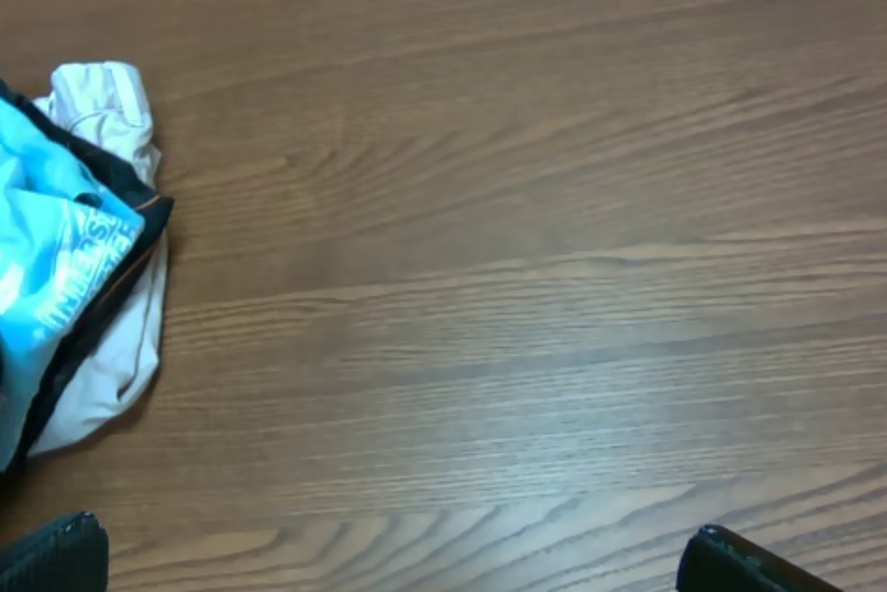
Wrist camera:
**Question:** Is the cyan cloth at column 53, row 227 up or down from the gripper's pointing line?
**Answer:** down

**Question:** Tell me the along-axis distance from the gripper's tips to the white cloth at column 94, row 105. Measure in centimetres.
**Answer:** 39.0

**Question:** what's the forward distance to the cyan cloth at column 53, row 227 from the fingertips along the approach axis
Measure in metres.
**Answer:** 0.260

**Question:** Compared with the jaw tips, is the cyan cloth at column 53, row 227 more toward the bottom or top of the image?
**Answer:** top

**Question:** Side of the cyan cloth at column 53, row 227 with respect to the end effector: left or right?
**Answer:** left

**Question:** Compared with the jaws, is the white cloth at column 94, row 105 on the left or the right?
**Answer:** left

